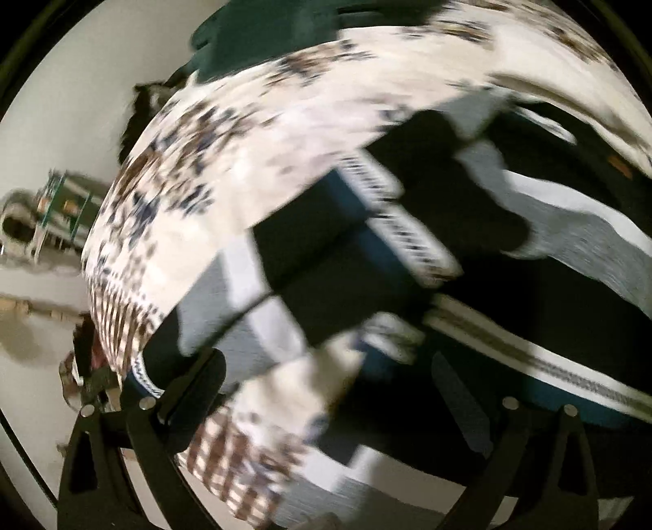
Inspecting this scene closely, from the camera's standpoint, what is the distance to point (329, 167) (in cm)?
21.9

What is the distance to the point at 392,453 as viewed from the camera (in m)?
0.13

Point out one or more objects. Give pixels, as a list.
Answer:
- striped cloth (571, 212)

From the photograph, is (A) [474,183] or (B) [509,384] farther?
(A) [474,183]

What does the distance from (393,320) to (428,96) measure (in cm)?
25.4

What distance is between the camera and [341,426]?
147 millimetres

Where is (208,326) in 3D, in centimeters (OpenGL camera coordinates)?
(-9.9, -4.2, -18.7)

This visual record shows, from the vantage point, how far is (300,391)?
0.561 feet

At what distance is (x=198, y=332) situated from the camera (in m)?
0.19

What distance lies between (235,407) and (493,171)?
0.978ft

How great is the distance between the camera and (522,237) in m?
0.14

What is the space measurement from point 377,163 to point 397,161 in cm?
1.6

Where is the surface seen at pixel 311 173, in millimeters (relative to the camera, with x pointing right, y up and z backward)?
(-16, 99, -224)

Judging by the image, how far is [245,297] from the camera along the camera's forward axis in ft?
0.59

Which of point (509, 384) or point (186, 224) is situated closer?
point (509, 384)

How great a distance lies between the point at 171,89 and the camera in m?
0.91

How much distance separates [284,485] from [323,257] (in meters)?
0.19

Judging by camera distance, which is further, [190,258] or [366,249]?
[190,258]
